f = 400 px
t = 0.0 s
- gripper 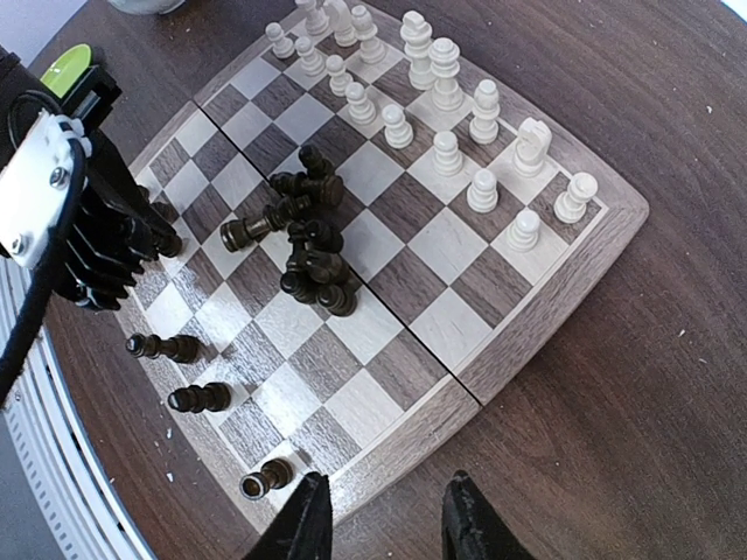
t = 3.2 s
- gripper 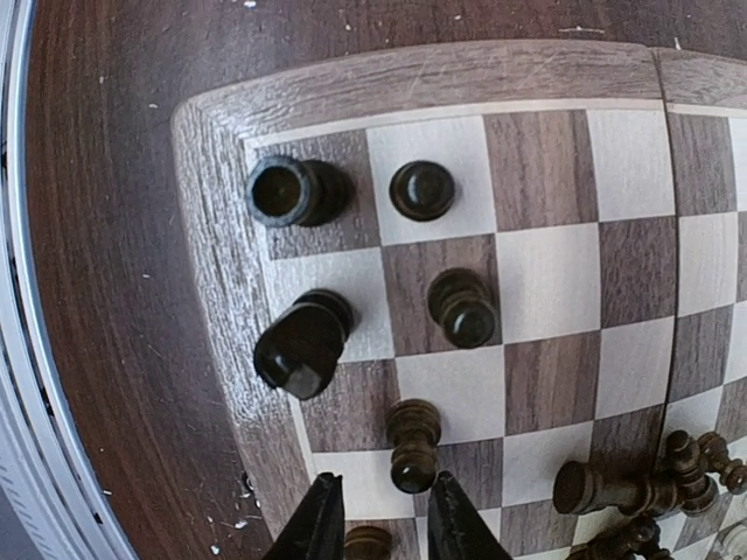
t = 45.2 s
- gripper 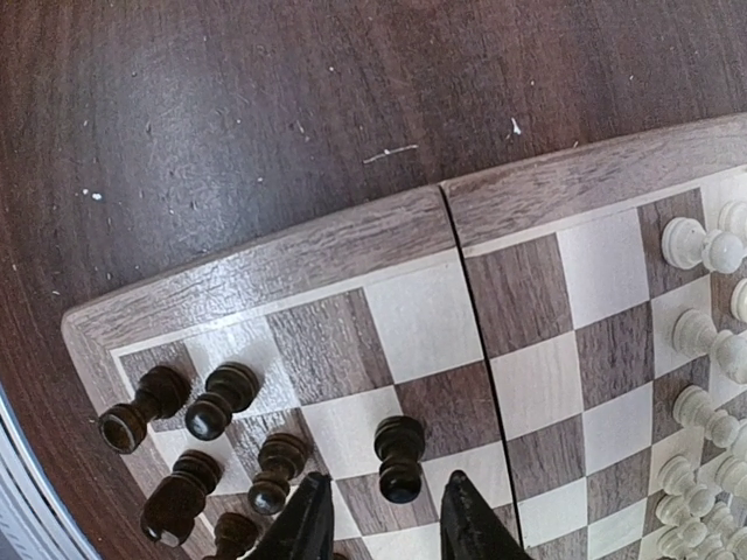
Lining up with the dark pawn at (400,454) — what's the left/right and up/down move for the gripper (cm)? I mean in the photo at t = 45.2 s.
0.4 centimeters to the right / 0.1 centimeters up
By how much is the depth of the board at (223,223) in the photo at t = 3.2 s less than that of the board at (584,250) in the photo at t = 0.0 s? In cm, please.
8.2 centimeters
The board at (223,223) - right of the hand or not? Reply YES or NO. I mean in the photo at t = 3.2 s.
NO
